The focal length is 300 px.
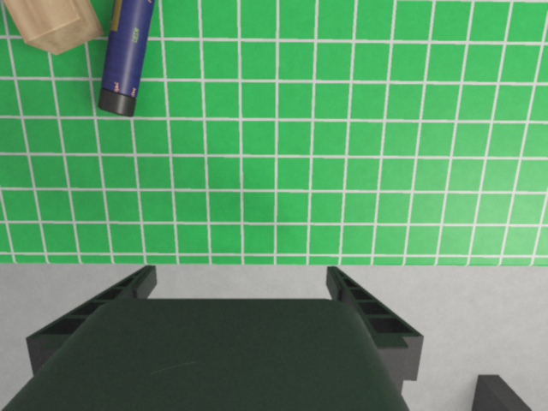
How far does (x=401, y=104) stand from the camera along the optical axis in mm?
182

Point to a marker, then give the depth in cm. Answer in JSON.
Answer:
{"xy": [125, 56], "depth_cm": 15.8}

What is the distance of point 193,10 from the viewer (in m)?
0.169

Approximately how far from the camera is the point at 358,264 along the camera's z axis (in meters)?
0.206

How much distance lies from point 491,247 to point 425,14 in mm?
153

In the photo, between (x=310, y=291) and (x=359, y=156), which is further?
(x=310, y=291)

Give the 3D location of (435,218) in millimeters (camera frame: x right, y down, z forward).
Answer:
(107, 9, 198)

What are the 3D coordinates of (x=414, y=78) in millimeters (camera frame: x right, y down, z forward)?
(84, -76, 178)

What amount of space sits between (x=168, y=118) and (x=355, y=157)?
0.118 m

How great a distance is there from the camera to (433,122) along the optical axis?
184mm

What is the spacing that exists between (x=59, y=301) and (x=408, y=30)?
154.1 cm

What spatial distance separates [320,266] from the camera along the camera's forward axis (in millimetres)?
1228

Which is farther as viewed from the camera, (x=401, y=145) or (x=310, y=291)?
(x=310, y=291)

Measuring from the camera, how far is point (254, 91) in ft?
0.588

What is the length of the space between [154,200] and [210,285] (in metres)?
1.117

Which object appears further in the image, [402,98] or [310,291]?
[310,291]

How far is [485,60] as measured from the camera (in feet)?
0.579

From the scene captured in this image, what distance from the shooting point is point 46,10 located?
0.147 metres
